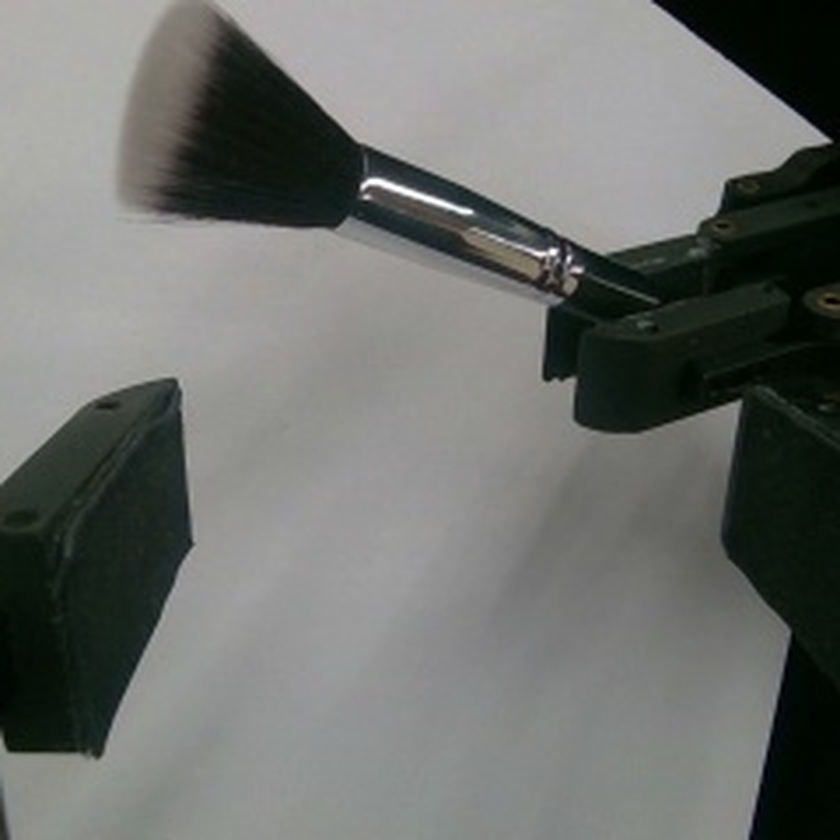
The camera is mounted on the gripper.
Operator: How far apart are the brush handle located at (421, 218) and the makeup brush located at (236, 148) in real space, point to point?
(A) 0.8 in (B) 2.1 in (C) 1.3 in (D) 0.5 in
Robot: C
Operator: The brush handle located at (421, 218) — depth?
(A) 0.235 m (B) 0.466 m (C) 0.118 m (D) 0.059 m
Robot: C
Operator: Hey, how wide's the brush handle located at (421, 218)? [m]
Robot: 0.012 m
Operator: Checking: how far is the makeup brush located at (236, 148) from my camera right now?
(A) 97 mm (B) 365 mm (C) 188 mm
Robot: A
